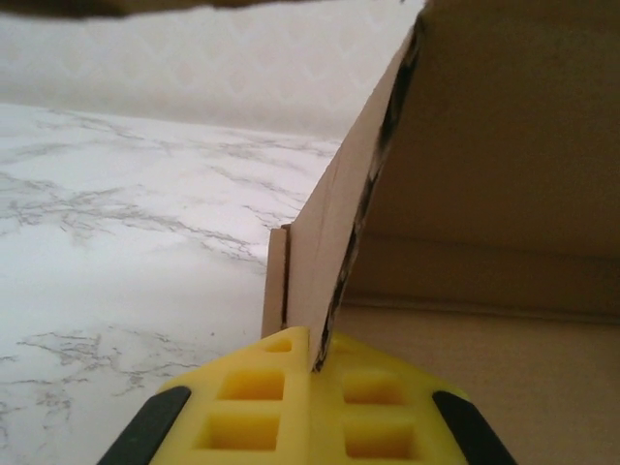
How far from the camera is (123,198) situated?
1.027 ft

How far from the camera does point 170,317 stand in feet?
0.726

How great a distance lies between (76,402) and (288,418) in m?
0.163

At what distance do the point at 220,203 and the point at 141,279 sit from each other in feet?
0.354

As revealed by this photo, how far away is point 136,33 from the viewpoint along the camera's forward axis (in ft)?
1.409

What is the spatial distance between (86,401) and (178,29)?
40.7 centimetres

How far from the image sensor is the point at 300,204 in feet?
1.157

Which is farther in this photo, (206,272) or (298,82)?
(298,82)

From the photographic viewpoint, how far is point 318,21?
447mm

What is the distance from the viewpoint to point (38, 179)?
1.031 feet

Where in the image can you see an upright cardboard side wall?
[325, 262]

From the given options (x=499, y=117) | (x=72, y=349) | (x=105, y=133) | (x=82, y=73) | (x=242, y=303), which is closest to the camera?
(x=499, y=117)

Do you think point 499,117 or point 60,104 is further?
point 60,104

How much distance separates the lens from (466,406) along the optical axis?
6.0 centimetres

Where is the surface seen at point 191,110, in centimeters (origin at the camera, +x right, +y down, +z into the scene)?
(-15.2, -15.5, 48.9)

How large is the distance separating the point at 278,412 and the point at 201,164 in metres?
0.357

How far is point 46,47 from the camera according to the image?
427 mm

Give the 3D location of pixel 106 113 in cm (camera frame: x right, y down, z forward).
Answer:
(-25.6, -14.8, 47.5)
